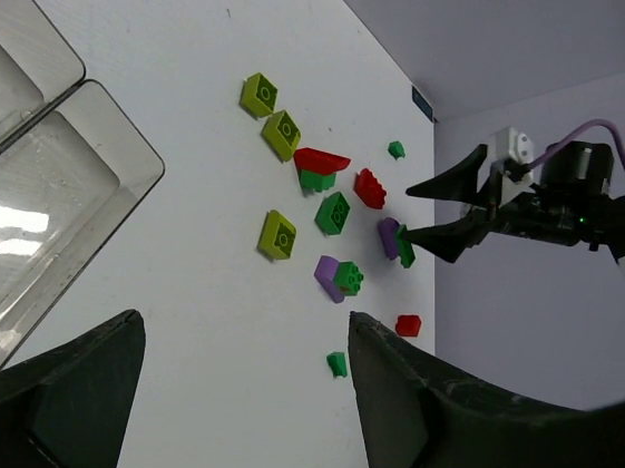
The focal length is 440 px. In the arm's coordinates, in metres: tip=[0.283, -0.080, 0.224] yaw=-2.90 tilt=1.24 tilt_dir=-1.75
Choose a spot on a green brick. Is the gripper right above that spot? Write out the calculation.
Green brick: at (333, 211)
Spot straight below the gripper: (7, 327)
Gap right in the image ≈ 0.361 m
Gap up in the image ≈ 0.156 m
Image right, in the arm's axes = (cos(yaw), sin(yaw)) = (cos(-2.90), sin(-2.90)) = (-0.971, -0.239)
Image up, in the arm's axes = (-sin(yaw), cos(yaw)) = (0.239, -0.971)
Move = gap right * image right + gap up * image up = 0.361 * (-0.971, -0.239) + 0.156 * (0.239, -0.971) = (-0.313, -0.238) m
New position = tip + move = (0.283, -0.080) + (-0.313, -0.238) = (-0.030, -0.318) m
Length of the move = sqrt((-0.313)^2 + (-0.238)^2) = 0.393 m
Lined up (within 0.02 m)? 0.393 >= 0.02, so no
